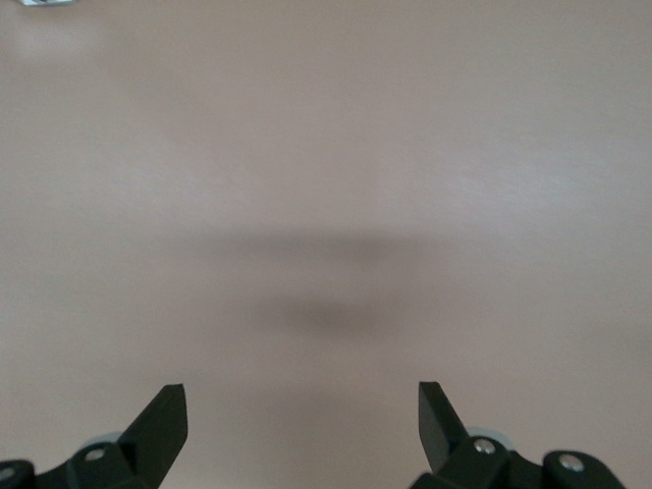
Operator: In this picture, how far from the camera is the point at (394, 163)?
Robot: 43.2 centimeters.
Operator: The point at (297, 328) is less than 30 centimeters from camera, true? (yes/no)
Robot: No.
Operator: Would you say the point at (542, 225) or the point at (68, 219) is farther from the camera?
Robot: The point at (68, 219).
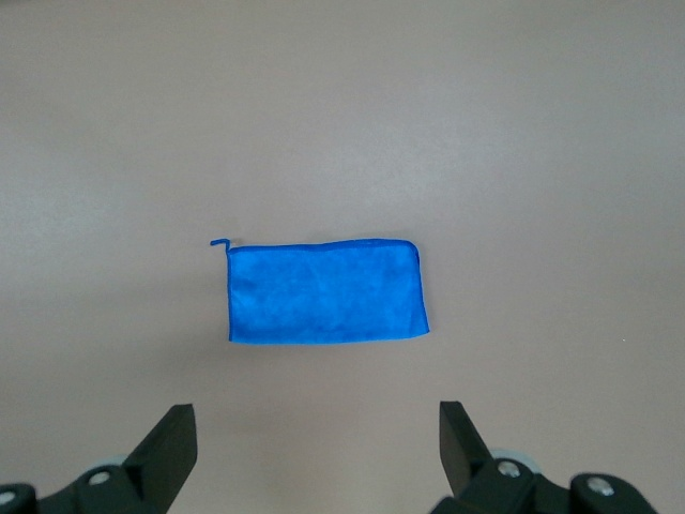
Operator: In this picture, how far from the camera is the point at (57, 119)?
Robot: 60.1 centimeters.
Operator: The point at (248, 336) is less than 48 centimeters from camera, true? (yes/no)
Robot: No.
